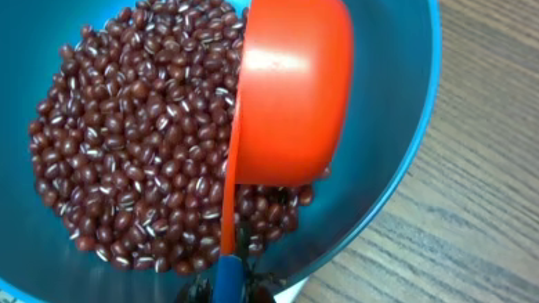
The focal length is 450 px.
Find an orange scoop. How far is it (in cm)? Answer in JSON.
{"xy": [293, 83], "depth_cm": 11.1}
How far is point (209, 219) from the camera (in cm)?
16.2
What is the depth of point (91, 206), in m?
0.163
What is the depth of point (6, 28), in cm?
17.7
